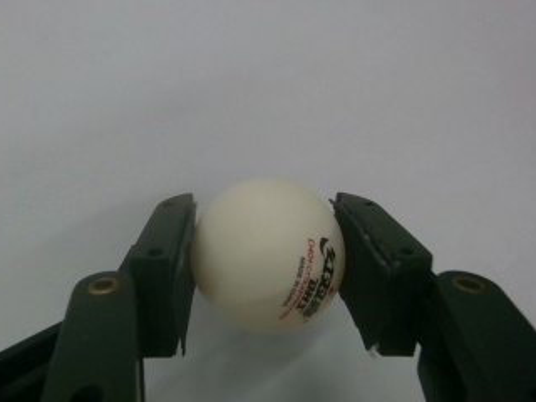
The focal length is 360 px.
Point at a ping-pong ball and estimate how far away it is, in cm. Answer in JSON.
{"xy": [268, 253], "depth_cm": 7.8}
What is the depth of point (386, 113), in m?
0.176
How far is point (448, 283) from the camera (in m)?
0.066
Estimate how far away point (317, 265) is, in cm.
7.9
